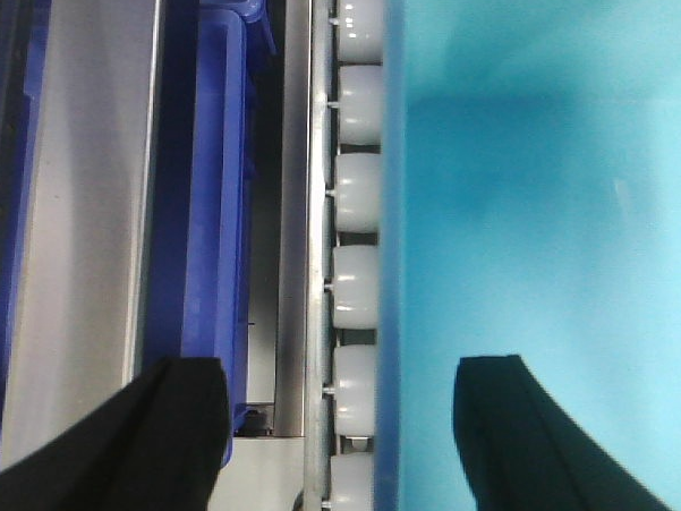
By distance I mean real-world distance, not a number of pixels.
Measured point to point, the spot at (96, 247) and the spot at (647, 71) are 19.7 centimetres apart.
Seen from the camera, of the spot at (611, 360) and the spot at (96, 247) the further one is the spot at (611, 360).
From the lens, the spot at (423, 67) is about 20.4 centimetres away.
